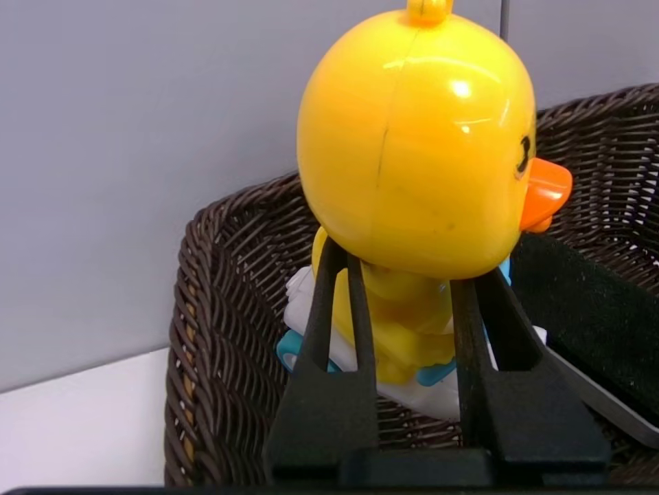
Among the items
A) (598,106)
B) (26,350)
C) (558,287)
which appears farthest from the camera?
(26,350)

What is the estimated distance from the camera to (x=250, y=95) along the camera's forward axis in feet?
0.716

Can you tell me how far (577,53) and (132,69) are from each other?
22.6 centimetres

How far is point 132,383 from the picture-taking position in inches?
11.70

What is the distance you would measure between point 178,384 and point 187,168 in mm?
122

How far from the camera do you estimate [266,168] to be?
0.243 m

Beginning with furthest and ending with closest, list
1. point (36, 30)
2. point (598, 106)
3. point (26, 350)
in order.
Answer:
point (26, 350)
point (598, 106)
point (36, 30)

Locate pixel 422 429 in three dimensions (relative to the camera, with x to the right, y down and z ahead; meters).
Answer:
(0.046, 0.090, 0.214)

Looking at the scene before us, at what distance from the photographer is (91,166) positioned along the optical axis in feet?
0.745

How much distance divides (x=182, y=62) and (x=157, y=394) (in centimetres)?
19.7

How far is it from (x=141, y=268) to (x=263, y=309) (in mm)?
85

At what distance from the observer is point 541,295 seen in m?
0.218

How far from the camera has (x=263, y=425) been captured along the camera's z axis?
0.178 m

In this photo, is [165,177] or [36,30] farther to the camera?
[165,177]

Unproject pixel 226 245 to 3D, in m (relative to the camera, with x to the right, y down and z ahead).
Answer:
(-0.050, -0.001, 0.226)

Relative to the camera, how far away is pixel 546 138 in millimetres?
242

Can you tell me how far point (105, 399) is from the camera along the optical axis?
0.955ft

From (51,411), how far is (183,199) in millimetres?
169

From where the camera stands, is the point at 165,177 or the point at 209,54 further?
the point at 165,177

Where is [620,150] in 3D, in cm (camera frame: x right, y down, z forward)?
(17.8, -5.9, 25.5)

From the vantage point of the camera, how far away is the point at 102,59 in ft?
0.654

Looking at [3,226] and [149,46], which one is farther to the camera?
[3,226]

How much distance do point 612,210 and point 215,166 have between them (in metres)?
0.249
